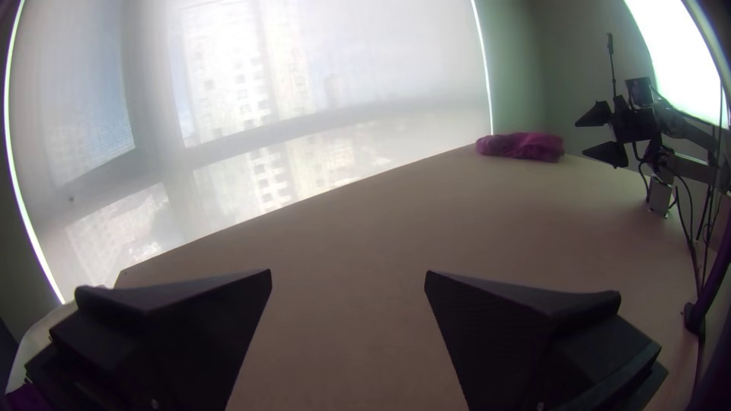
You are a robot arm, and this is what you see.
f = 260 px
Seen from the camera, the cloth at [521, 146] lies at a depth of 615 millimeters.
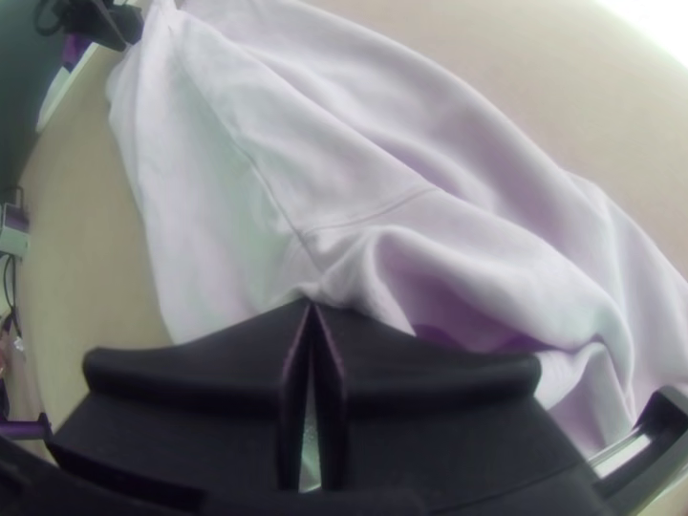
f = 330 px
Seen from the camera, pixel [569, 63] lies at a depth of 131 millimeters.
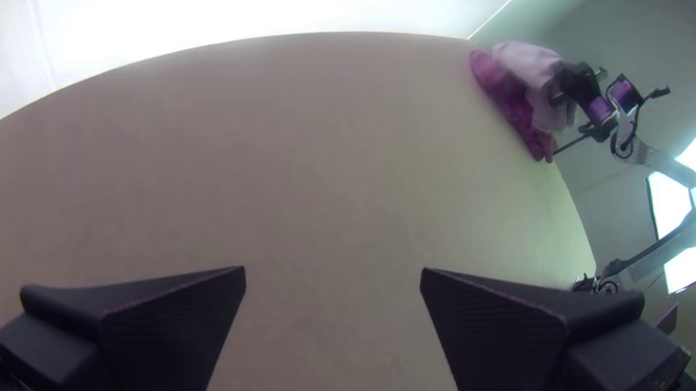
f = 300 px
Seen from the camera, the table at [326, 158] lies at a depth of 312 millimeters.
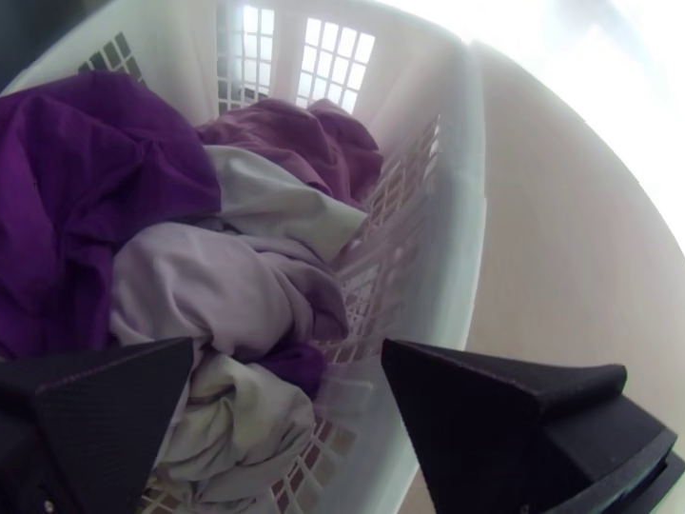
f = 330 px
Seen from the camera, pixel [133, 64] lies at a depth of 294 millimeters.
